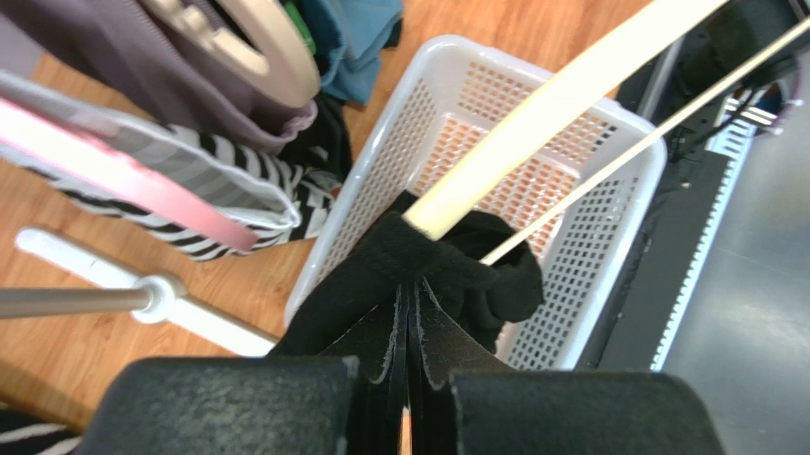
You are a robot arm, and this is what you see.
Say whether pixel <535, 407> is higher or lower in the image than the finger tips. Lower.
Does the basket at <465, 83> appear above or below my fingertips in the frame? Above.
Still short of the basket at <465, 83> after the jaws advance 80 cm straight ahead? No.
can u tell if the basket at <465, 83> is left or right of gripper Right.
